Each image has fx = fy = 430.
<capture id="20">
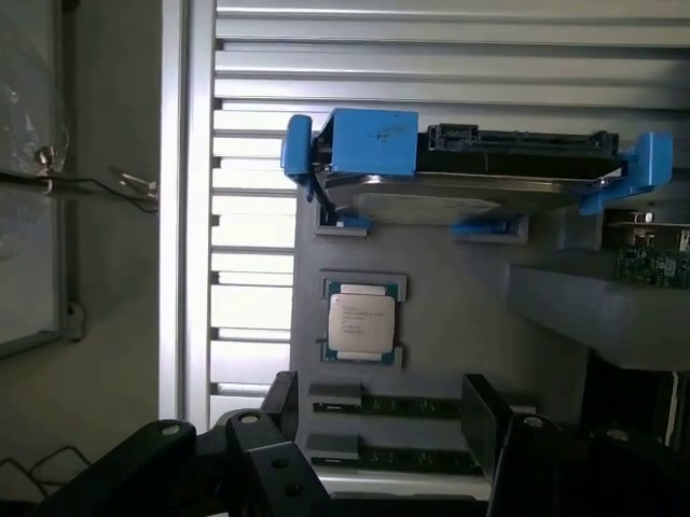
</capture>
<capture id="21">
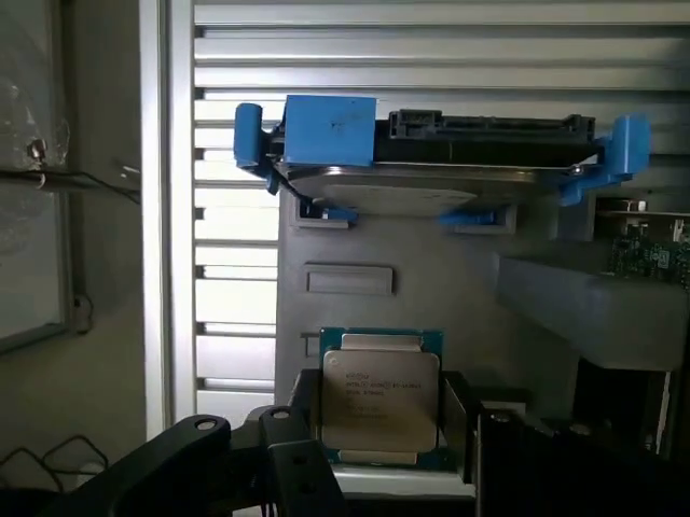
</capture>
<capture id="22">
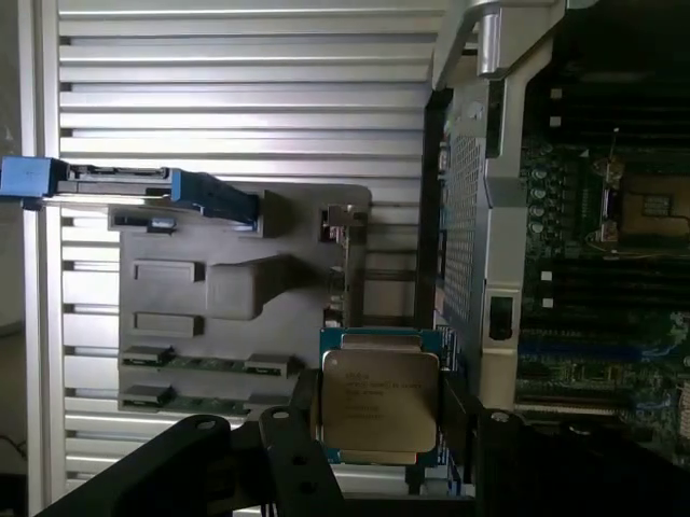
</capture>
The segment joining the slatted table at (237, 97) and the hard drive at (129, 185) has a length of 18 centimetres.
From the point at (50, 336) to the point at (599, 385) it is 48 centimetres.
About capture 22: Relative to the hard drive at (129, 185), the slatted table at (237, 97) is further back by 15 centimetres.
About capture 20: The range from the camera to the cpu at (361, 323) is 27 centimetres.
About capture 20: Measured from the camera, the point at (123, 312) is 113 centimetres away.
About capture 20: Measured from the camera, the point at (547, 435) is 10 centimetres away.
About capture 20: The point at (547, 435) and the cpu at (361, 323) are 18 centimetres apart.
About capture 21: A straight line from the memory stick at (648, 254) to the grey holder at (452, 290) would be 11 centimetres long.
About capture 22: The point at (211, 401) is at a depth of 37 centimetres.
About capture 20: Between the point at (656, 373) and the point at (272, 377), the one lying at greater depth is the point at (272, 377).
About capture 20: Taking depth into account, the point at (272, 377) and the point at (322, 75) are 21 centimetres apart.
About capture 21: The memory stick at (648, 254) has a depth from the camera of 22 centimetres.
